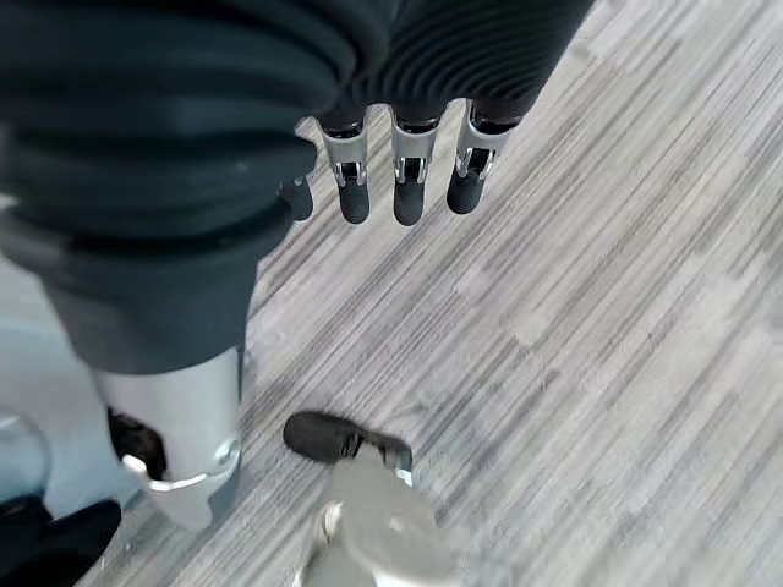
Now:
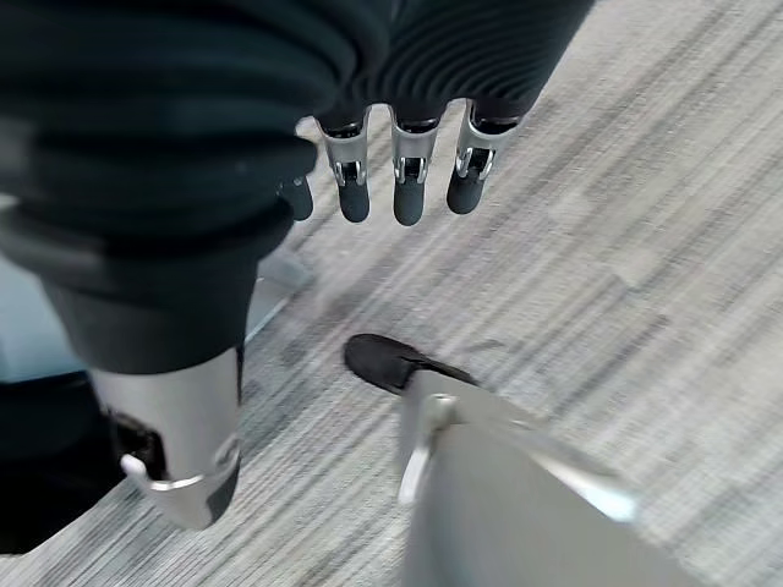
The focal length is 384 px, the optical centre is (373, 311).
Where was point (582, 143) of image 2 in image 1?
[476, 229]
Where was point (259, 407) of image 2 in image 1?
hidden
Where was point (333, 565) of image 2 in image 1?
out of view
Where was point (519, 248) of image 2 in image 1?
[434, 321]
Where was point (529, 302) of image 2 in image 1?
[447, 368]
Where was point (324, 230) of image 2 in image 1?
[261, 315]
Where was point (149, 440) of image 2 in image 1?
on the gripper
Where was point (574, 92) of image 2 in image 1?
hidden
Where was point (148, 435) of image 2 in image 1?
on the gripper
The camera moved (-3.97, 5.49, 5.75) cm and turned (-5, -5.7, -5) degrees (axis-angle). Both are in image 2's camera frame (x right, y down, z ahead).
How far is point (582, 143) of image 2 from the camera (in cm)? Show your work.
Match in image 1: (476, 229)
Lens distortion: small
Without the rotation = (476, 229) rotated by (5, 5.7, 5) degrees = (530, 201)
Disparity in y = 201 - 143 = 58 px
Pixels from centre = 201 - 311 = -110 px
Depth = (focal length * move down - pixels from centre * move ahead) / disparity = (384 * 5.49 - (-110) * 5.75) / 58 = (2108.16 - (-632.5)) / 58 = 2740.66 / 58 = 47.3 cm
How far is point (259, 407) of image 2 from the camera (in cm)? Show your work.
Match in image 1: hidden, so can't triangulate
Depth ~ 52.3 cm
